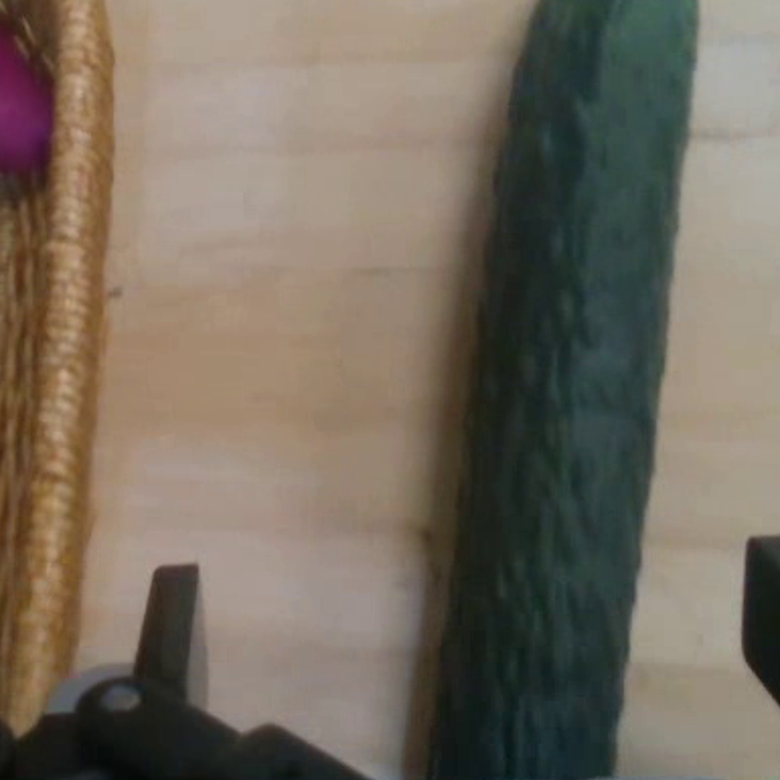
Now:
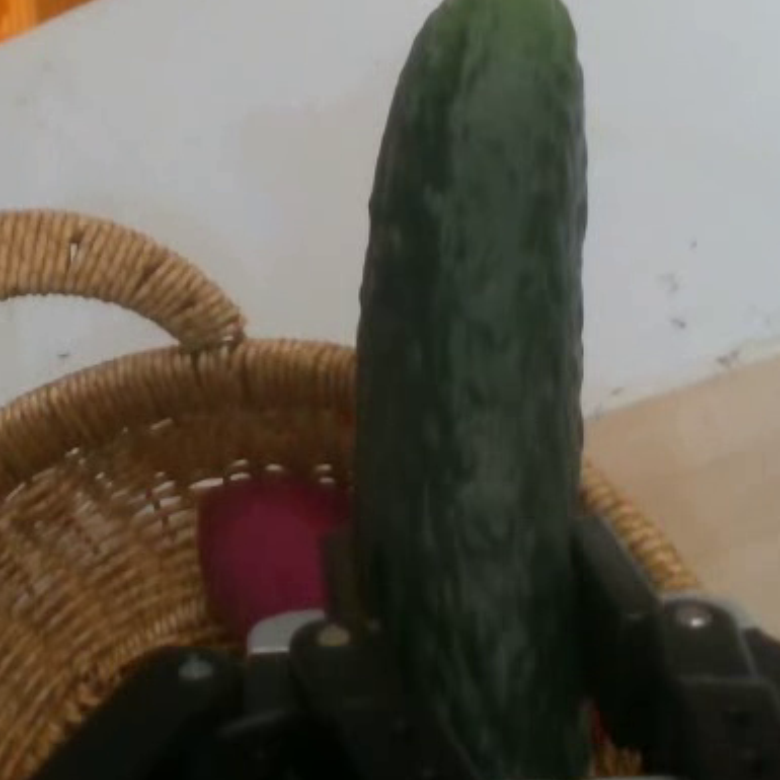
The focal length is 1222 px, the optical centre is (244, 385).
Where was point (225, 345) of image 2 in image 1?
out of view
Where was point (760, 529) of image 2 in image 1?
[263, 58]
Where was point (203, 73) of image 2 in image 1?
out of view
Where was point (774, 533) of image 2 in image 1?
[272, 64]
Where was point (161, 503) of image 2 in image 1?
out of view
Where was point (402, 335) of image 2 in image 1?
moved
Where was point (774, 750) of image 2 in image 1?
on the gripper
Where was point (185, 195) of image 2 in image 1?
out of view
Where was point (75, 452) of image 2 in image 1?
out of view
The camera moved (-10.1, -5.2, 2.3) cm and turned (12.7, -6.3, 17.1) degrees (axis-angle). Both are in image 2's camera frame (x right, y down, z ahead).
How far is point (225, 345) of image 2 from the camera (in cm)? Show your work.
Same point in image 1: out of view, so can't triangulate
Estimated depth ≈ 29.6 cm
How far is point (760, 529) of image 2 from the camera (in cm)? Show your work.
Same point in image 1: (263, 58)
Lens distortion: small
Corrected for the turn = (263, 58) rotated by (-12.7, 6.3, -17.1) degrees = (339, 321)
Disparity in x = 339 - 760 = -421 px
Pixels from centre = 339 - 244 = 95 px
Depth = (focal length × move right - pixels from centre × move ahead) / disparity = (1222 × (-10.1) - 95 × 2.3) / (-421) = (-12342.2 - 218.5) / (-421) = -12560.7 / (-421) = 29.8 cm
